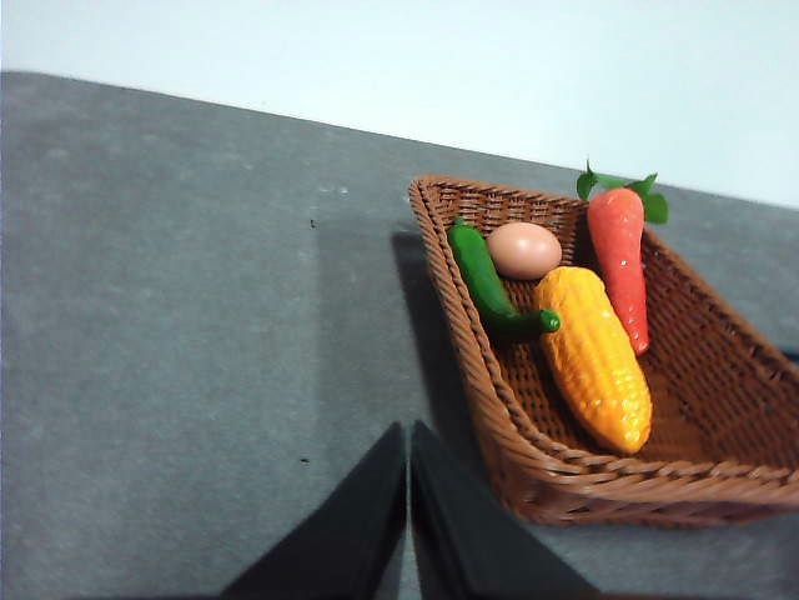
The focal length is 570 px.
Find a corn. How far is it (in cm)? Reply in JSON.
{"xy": [589, 353], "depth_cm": 30.1}
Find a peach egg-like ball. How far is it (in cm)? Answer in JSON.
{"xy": [526, 250], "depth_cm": 42.1}
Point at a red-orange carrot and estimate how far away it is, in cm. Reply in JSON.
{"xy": [617, 209], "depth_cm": 43.3}
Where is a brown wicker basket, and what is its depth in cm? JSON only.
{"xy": [672, 478], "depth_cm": 22.0}
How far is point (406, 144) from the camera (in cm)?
71.3
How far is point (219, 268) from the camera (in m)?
0.385
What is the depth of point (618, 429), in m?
0.275
